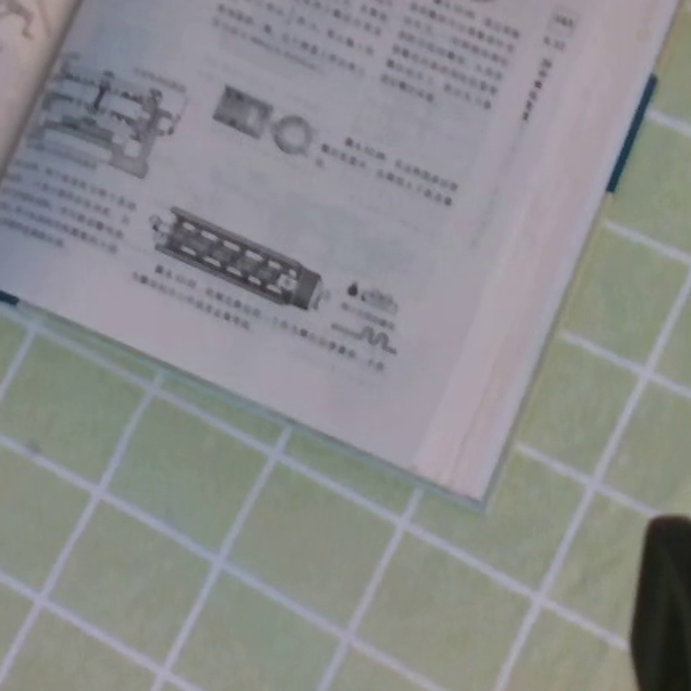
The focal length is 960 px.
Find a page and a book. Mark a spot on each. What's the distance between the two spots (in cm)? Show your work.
Page: at (258, 185), depth ≈ 33.2 cm
Book: at (304, 161), depth ≈ 33.0 cm
Gap in the image plane ≈ 1.8 cm
Depth gap = 33.2 − 33.0 = 0.2 cm
Total distance = √(gap in the image plane² + depth gap²) = √(1.8² + 0.2²) = 1.8 cm
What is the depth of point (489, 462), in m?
0.33
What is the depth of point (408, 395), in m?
0.32
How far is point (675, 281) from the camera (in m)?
0.33
